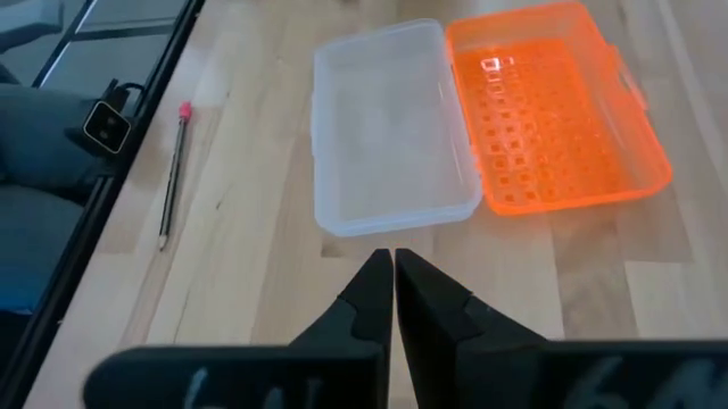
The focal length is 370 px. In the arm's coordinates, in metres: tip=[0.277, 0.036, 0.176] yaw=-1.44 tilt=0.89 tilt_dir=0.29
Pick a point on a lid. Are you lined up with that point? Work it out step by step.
Lid: at (395, 174)
Where the gripper would land if it went straight down: (424, 355)
Error right in the image ≈ -0.015 m
Error up in the image ≈ 0.155 m
Image right, in the arm's axes = (cos(yaw), sin(yaw)) = (cos(-1.44), sin(-1.44)) = (0.130, -0.991)
Image up, in the arm's axes = (-sin(yaw), cos(yaw)) = (0.991, 0.130)
Move = error right × image right + error up × image up = -0.015 × (0.130, -0.991) + 0.155 × (0.991, 0.130) = (0.152, 0.035) m
Goal = tip + move = (0.277, 0.036) + (0.152, 0.035) = (0.429, 0.071) m
Distance to move = √(0.152² + 0.035²) = 0.156 m
Lined up (within 0.02 m)? 0.156 ≥ 0.02, so no
